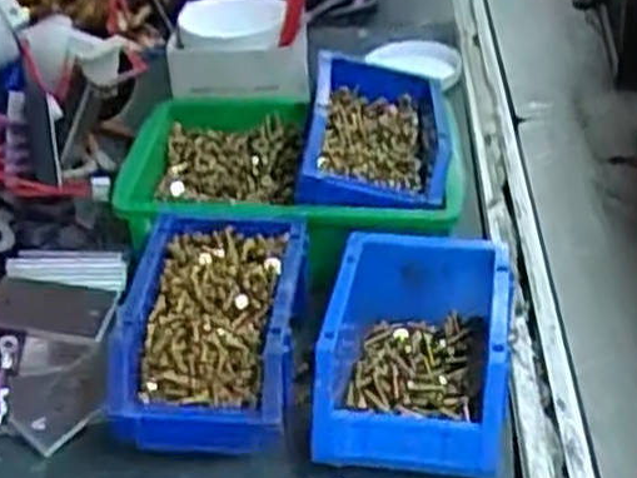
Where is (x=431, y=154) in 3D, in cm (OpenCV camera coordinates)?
(8.4, -6.3, 71.5)

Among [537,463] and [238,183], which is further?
[238,183]

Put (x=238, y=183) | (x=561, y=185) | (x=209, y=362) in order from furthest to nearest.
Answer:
(x=561, y=185) > (x=238, y=183) > (x=209, y=362)

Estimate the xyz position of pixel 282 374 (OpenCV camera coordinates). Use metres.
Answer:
(-0.021, 0.078, 0.553)

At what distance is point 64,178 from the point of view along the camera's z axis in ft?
2.685

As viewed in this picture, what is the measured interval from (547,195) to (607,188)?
0.185ft

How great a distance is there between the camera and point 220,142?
804 millimetres

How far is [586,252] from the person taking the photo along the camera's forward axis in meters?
0.785

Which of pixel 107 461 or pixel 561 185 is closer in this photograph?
pixel 107 461

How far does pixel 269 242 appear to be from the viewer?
0.653 metres

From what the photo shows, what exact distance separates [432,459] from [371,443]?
0.036m

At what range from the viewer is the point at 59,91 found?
2.710 feet

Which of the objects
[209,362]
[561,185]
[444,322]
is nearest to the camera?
[209,362]

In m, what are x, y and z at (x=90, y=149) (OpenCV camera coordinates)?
(-0.194, -0.076, 0.827)

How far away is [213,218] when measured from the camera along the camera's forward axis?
666 millimetres

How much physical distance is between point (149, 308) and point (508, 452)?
231 millimetres

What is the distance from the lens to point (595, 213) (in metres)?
0.843

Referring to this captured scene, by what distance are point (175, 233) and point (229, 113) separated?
230mm

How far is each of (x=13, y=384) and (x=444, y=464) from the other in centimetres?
28.5

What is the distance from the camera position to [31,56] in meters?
0.834

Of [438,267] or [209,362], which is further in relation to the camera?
[438,267]

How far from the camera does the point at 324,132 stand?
742 millimetres

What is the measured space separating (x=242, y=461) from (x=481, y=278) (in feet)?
0.653
